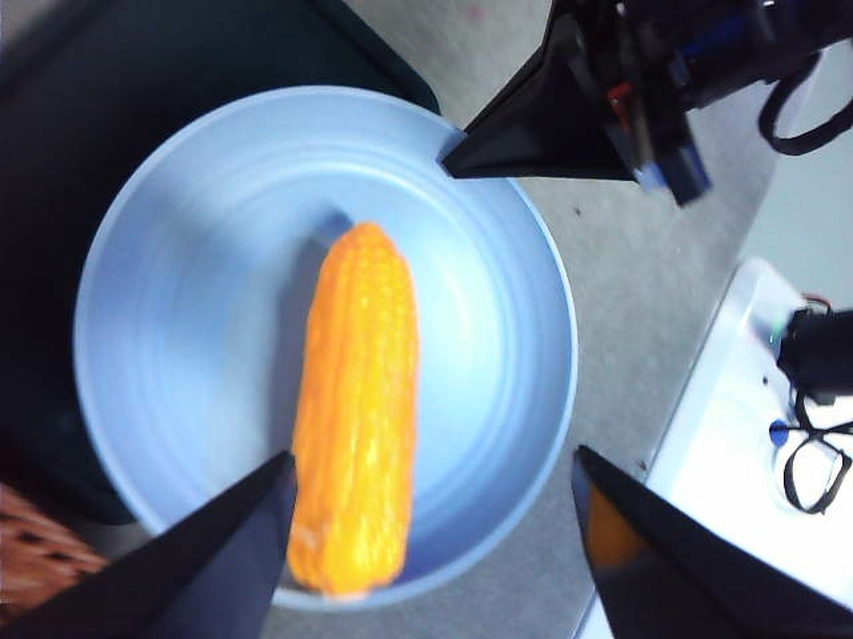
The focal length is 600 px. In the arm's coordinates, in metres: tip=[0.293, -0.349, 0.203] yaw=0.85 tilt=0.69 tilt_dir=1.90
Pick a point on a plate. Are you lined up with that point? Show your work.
Plate: pixel (187, 266)
Spot straight below the gripper: (333, 464)
Gap right in the picture ≈ -0.053 m
Gap up in the picture ≈ 0.079 m
Picture right, in the arm's axes = (cos(yaw), sin(yaw)) = (cos(0.85), sin(0.85)) = (0.660, 0.751)
Picture up, in the arm's axes = (-sin(yaw), cos(yaw)) = (-0.751, 0.660)
Move = gap right × picture right + gap up × picture up = -0.053 × (0.660, 0.751) + 0.079 × (-0.751, 0.660) = (-0.094, 0.012) m
Goal = tip + move = (0.293, -0.349) + (-0.094, 0.012) = (0.199, -0.337) m
Length of the move = √((-0.094)² + 0.012²) = 0.095 m
Lined up (within 0.02 m)? 0.095 ≥ 0.02, so no
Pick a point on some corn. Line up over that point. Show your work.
Corn: pixel (353, 426)
Spot straight below the gripper: (333, 464)
Gap right in the picture ≈ 0.007 m
Gap up in the picture ≈ 0.014 m
Picture right, in the arm's axes = (cos(yaw), sin(yaw)) = (cos(0.85), sin(0.85)) = (0.660, 0.751)
Picture up, in the arm's axes = (-sin(yaw), cos(yaw)) = (-0.751, 0.660)
Move = gap right × picture right + gap up × picture up = 0.007 × (0.660, 0.751) + 0.014 × (-0.751, 0.660) = (-0.006, 0.014) m
Goal = tip + move = (0.293, -0.349) + (-0.006, 0.014) = (0.287, -0.335) m
Length of the move = √((-0.006)² + 0.014²) = 0.015 m
Lined up before the move (within 0.02 m)? 0.015 < 0.02, so yes
